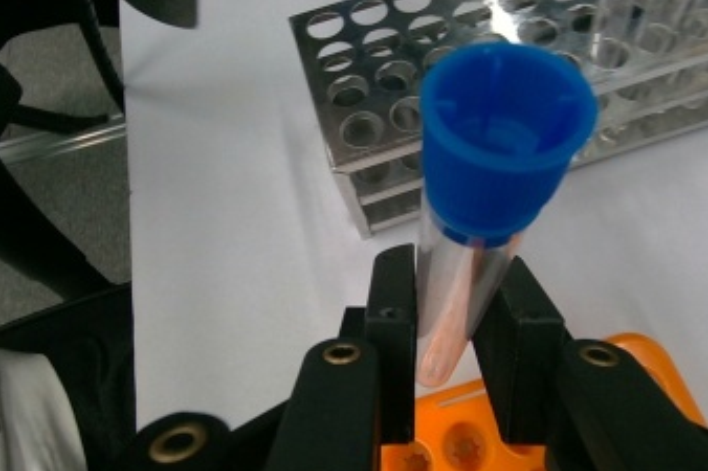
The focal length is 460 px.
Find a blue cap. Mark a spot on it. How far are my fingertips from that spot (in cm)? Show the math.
Where the fingertips would meet: pixel (433, 273), depth: about 11.2 cm
Blue cap: pixel (507, 101), depth: about 4.9 cm
Forward = object depth - fingertip depth = 4.9 - 11.2 = -6.3 cm
Right of the fingertips: about 0.3 cm
Down from the fingertips: about -2.2 cm
Straight-line distance = sqrt(forward^2 + right^2 + down^2) = sqrt((-6.3)^2 + 0.3^2 + (-2.2)^2) = 6.7 cm
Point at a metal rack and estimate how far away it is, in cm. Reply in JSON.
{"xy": [686, 59], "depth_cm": 20.1}
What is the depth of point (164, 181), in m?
0.295
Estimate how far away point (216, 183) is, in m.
0.290
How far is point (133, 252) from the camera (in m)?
0.275
